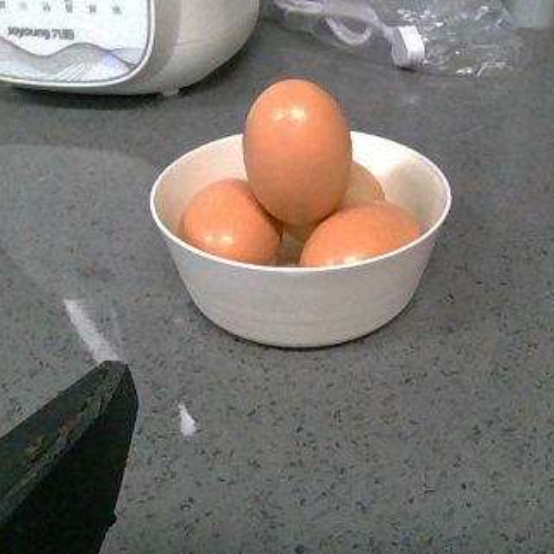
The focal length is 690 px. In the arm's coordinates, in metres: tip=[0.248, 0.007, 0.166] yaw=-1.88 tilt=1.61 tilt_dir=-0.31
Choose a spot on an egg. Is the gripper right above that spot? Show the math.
Egg: pixel (297, 149)
Where the gripper would land: below the image
Offset right in the image ~ -0.027 m
Offset up in the image ~ 0.159 m
Image right, in the arm's axes = (cos(yaw), sin(yaw)) = (cos(-1.88), sin(-1.88)) = (-0.304, -0.953)
Image up, in the arm's axes = (-sin(yaw), cos(yaw)) = (0.953, -0.304)
Move = offset right * image right + offset up * image up = -0.027 * (-0.304, -0.953) + 0.159 * (0.953, -0.304) = (0.160, -0.023) m
New position = tip + move = (0.248, 0.007) + (0.160, -0.023) = (0.408, -0.016) m
Length of the move = sqrt(0.160**2 + (-0.023)**2) = 0.162 m
Lined up (within 0.02 m)? 0.162 >= 0.02, so no
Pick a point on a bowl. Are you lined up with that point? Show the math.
Bowl: pixel (295, 299)
Where the gripper would land: below the image
Offset right in the image ~ -0.027 m
Offset up in the image ~ 0.123 m
Image right, in the arm's axes = (cos(yaw), sin(yaw)) = (cos(-1.88), sin(-1.88)) = (-0.304, -0.953)
Image up, in the arm's axes = (-sin(yaw), cos(yaw)) = (0.953, -0.304)
Move = offset right * image right + offset up * image up = -0.027 * (-0.304, -0.953) + 0.123 * (0.953, -0.304) = (0.125, -0.012) m
New position = tip + move = (0.248, 0.007) + (0.125, -0.012) = (0.373, -0.005) m
Length of the move = sqrt(0.125**2 + (-0.012)**2) = 0.126 m
Lined up (within 0.02 m)? 0.126 >= 0.02, so no
